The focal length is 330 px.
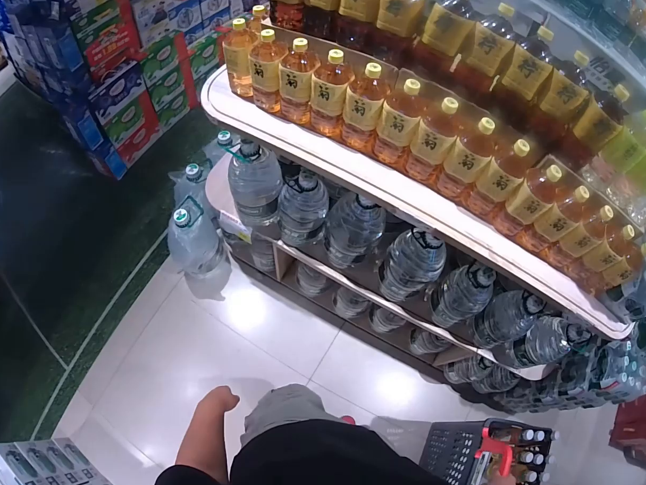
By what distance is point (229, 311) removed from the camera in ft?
4.923

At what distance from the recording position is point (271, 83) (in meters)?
0.693

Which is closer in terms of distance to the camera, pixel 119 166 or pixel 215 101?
pixel 215 101

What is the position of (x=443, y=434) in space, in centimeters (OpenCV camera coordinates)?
(50.6, 81.2, 114.3)

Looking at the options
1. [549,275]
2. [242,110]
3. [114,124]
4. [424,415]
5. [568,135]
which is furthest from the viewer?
[114,124]

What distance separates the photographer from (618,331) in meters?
0.625

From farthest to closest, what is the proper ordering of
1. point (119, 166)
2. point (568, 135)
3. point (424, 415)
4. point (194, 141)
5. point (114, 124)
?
1. point (194, 141)
2. point (119, 166)
3. point (114, 124)
4. point (424, 415)
5. point (568, 135)

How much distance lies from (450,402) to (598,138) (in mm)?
1376

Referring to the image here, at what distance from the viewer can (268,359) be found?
144.3cm

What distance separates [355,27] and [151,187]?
1.697 metres

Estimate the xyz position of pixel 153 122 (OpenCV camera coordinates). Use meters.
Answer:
(-1.090, -0.762, 1.798)

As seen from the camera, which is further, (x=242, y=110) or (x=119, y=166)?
(x=119, y=166)

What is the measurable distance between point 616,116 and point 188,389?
177.9 cm

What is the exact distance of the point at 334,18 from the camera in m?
0.583

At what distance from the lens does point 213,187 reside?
1153 mm

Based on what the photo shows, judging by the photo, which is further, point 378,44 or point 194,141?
point 194,141

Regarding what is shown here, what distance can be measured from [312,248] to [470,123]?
2.152 ft

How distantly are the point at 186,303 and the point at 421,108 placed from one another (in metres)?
1.376

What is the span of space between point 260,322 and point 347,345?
0.423 m

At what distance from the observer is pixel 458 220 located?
0.686 meters

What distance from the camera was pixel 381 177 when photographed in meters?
0.726

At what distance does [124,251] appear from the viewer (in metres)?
1.618

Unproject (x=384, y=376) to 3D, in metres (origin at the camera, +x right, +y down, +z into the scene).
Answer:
(0.293, 0.634, 1.447)
